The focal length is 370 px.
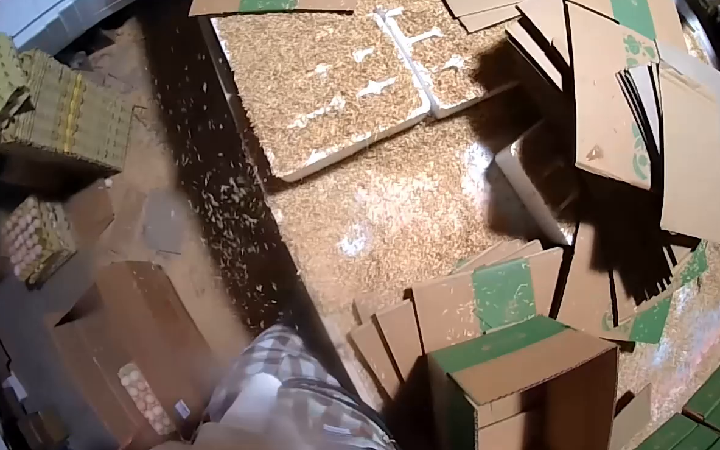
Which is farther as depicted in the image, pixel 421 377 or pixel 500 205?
pixel 500 205

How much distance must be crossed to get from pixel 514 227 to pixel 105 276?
115.8cm

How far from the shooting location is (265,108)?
19.54 inches

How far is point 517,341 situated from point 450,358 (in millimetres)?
94

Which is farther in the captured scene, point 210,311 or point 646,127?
point 210,311

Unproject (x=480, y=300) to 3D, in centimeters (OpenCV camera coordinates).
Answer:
(17.5, 10.9, 51.4)

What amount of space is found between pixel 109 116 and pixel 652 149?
5.127 feet

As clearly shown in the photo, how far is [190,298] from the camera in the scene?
1.285 m

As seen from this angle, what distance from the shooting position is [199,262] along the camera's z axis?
128.9cm

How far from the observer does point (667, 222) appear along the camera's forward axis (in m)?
0.357

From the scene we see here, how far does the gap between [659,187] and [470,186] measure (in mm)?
299

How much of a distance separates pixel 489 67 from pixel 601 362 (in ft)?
1.453

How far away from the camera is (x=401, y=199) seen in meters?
0.576

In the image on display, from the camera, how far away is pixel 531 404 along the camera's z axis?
50.8 cm

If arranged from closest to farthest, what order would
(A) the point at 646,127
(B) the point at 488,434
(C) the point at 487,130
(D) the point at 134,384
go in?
(A) the point at 646,127 → (B) the point at 488,434 → (C) the point at 487,130 → (D) the point at 134,384

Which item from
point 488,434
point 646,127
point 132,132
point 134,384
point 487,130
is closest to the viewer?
point 646,127

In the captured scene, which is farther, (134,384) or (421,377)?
(134,384)

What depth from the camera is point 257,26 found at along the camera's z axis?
19.76 inches

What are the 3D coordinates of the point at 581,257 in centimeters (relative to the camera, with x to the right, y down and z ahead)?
(33.4, 4.9, 49.0)

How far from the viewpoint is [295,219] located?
557mm

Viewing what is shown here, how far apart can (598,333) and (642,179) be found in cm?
26.7

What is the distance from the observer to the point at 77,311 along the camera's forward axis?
36.78 inches

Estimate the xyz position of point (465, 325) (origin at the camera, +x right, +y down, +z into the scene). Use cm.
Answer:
(15.3, 14.5, 51.4)
